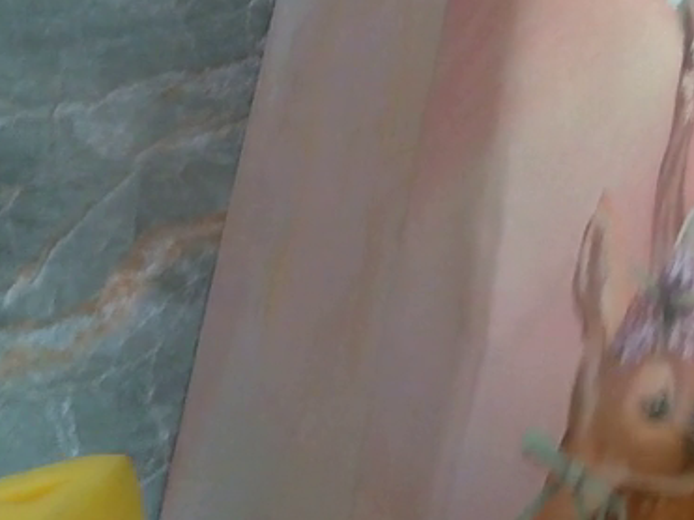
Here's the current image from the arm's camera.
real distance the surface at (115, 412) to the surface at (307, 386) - 5.8 cm
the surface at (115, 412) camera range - 14.0 cm
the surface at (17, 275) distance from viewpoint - 13.1 cm
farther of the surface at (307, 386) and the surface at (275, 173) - the surface at (275, 173)
